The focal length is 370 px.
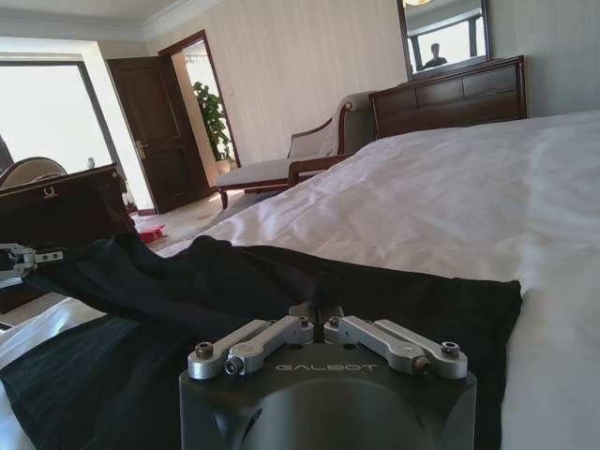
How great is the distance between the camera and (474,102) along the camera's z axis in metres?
2.743

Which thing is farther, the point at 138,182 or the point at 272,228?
the point at 138,182

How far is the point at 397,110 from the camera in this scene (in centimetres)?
307.7

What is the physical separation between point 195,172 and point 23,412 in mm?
5216

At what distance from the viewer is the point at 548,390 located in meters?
0.256

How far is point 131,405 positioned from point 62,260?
213mm

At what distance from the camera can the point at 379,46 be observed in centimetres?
341.6

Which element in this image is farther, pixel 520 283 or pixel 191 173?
pixel 191 173

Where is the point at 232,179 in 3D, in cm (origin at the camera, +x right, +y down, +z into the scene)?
(-70.5, -53.8, 405.4)

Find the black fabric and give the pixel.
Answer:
[235, 282]

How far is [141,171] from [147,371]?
191.36 inches

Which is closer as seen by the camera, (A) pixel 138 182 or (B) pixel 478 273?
(B) pixel 478 273

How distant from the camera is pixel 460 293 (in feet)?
1.193

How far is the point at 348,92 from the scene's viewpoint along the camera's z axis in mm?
3725

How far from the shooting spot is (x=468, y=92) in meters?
2.745

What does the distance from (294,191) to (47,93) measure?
5084 millimetres

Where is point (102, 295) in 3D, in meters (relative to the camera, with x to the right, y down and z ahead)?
(-0.224, 0.078, 0.422)

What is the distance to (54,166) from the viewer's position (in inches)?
162.92
